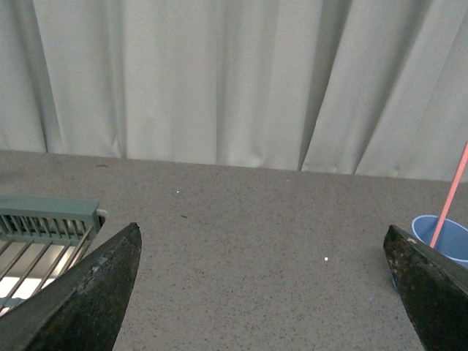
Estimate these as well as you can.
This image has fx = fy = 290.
[INFO] the blue cup depth (from camera): 15.5 in
[INFO] finger alignment to the blue cup: right 11.4 in; down 8.0 in
